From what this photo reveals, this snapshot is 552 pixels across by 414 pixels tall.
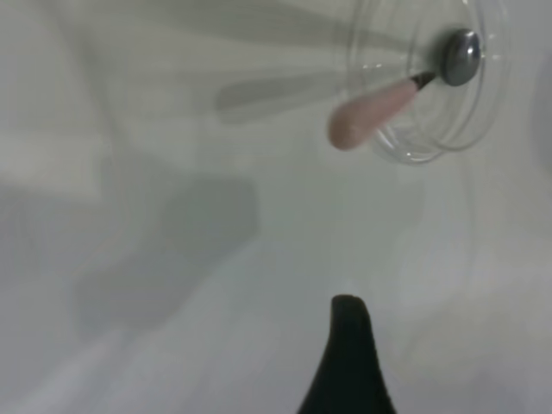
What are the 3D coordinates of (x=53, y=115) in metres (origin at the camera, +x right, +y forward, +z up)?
(-0.065, 0.152, 0.028)

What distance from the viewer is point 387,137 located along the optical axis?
0.247 meters

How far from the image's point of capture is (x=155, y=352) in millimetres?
190

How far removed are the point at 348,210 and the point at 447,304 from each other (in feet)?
0.374

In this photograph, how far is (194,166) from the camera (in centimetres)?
18.5

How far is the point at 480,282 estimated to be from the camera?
33.4cm

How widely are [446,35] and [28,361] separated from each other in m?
0.225

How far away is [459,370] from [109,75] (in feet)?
0.932

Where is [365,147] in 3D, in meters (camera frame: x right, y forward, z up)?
(0.038, 0.239, 0.030)

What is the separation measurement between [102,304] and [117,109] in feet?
0.208

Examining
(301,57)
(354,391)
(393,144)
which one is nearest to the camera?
(354,391)

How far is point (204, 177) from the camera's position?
0.189 meters

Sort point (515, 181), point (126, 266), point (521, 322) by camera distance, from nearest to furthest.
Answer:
point (126, 266) → point (515, 181) → point (521, 322)

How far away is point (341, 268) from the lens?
0.809 ft

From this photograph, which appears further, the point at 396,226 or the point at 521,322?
the point at 521,322

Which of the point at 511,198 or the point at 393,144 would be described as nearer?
the point at 393,144

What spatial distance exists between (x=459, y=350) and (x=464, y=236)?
78 millimetres

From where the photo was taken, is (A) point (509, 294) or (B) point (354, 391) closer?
(B) point (354, 391)

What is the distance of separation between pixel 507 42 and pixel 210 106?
0.193 m

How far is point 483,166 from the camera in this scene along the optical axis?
1.003 feet

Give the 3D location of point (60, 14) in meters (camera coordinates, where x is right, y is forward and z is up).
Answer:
(-0.062, 0.149, 0.056)

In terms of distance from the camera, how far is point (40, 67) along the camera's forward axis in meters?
0.148

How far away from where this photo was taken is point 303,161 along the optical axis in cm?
21.7
